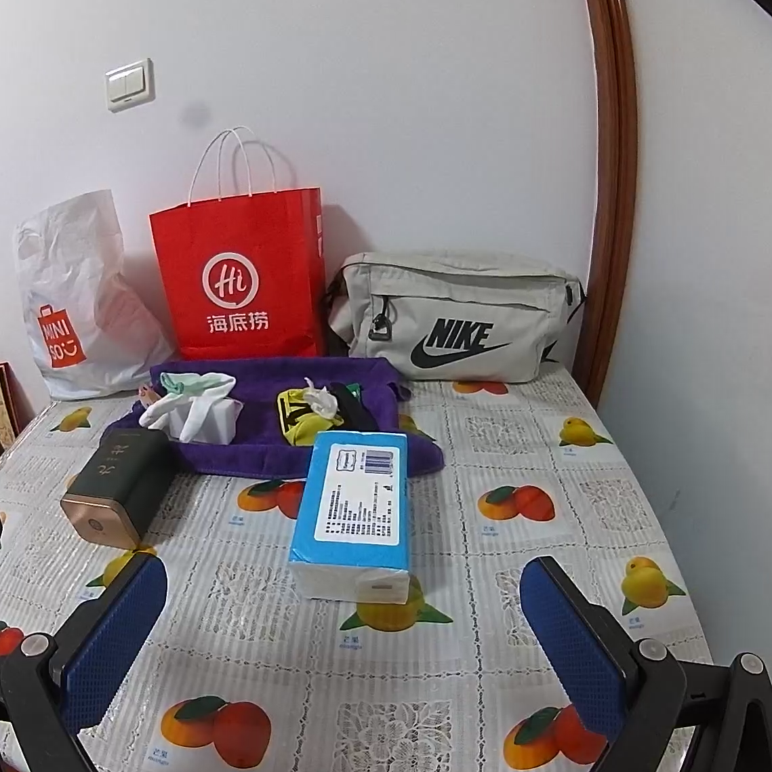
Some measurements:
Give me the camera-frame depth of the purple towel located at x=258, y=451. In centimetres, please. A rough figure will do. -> 44 cm
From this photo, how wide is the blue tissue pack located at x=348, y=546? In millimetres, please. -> 89 mm
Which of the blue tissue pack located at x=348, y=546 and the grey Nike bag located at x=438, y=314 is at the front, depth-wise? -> the blue tissue pack
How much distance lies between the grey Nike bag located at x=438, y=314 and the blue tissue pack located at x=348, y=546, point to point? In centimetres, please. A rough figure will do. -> 37 cm
